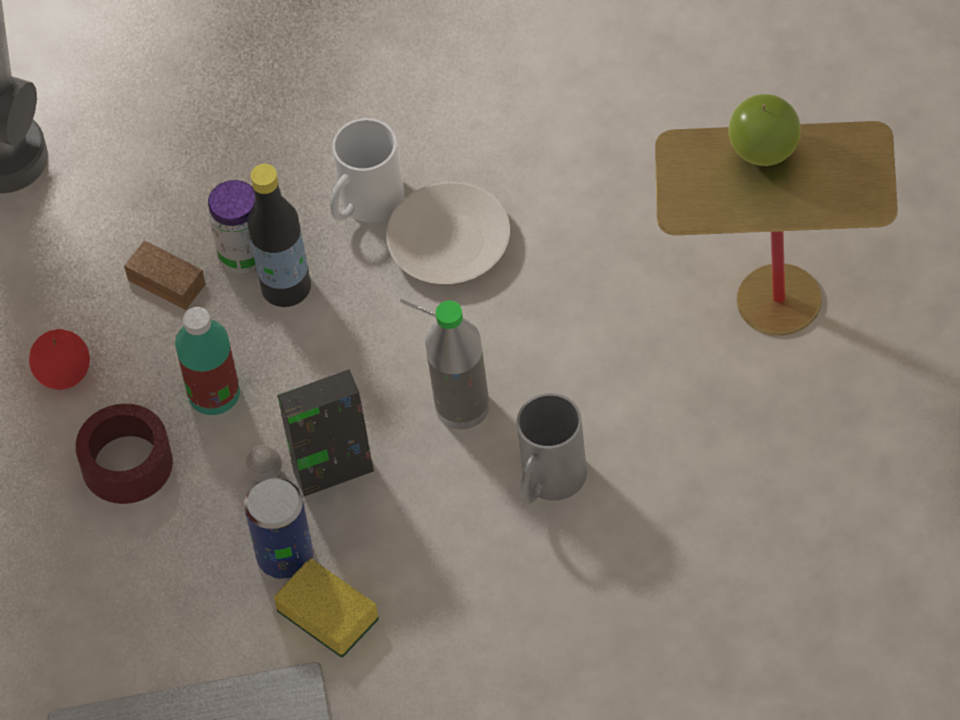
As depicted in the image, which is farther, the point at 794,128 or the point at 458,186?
the point at 458,186

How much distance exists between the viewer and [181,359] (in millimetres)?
4996

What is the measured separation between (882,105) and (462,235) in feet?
1.750

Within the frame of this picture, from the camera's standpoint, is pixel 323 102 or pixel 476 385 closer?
pixel 476 385

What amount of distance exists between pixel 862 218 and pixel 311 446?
67.2 centimetres

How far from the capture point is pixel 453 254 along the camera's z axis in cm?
517.0

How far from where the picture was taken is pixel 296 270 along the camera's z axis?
5100 millimetres

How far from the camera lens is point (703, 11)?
17.525 feet

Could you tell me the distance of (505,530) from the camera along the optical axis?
496.5 cm

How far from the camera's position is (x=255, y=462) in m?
4.992

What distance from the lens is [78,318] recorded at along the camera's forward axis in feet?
16.946

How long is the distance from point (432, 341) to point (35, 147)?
63.5cm

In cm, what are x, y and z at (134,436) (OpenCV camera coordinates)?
(-40.2, 8.9, 506.9)

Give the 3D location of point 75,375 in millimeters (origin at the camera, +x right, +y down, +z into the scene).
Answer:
(-471, 18, 5074)

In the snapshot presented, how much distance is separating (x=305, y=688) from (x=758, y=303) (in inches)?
28.22

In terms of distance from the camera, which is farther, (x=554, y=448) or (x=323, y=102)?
(x=323, y=102)

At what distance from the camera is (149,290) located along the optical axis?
517.6 cm

